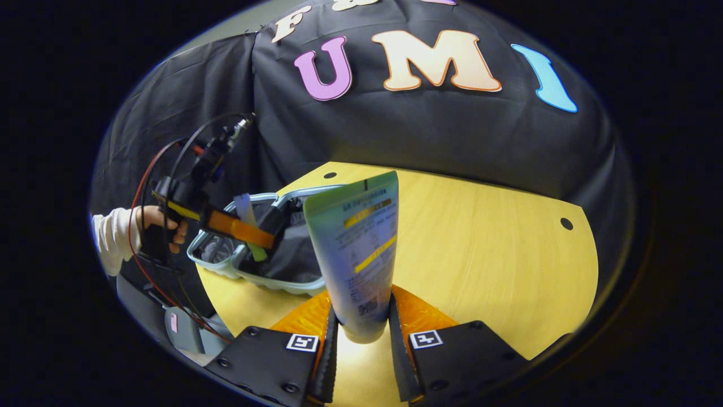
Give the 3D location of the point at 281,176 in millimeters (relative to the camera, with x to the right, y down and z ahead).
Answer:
(-492, -227, 1009)

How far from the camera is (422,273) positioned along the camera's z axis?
29.7cm

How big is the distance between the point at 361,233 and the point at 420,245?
31.3 cm

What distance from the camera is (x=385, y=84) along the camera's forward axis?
438 millimetres

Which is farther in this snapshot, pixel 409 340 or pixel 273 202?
pixel 273 202

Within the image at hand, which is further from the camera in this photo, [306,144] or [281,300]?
[306,144]

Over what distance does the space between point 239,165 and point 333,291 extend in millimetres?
1135

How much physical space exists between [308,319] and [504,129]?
0.618 m

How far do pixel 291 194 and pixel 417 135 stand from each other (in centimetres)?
44.4

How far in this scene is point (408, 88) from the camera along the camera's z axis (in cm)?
41.8

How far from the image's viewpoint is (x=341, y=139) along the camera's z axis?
0.667m

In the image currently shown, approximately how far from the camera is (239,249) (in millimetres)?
314

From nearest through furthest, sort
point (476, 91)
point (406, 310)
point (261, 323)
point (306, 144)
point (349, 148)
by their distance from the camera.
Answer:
point (406, 310) → point (261, 323) → point (476, 91) → point (349, 148) → point (306, 144)

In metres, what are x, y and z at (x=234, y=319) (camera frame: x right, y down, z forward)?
(-0.277, 0.269, 0.241)

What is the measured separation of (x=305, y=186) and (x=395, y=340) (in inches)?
27.35

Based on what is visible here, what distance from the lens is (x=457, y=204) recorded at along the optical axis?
0.438 meters

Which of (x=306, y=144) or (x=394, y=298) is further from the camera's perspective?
(x=306, y=144)

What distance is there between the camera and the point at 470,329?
0.060 metres

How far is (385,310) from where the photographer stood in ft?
0.346

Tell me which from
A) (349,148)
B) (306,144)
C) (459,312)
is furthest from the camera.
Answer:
(306,144)

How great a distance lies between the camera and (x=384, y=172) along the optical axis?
0.662m

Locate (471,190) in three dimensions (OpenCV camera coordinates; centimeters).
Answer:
(33.3, -6.4, 47.3)

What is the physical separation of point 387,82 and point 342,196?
1.910 feet
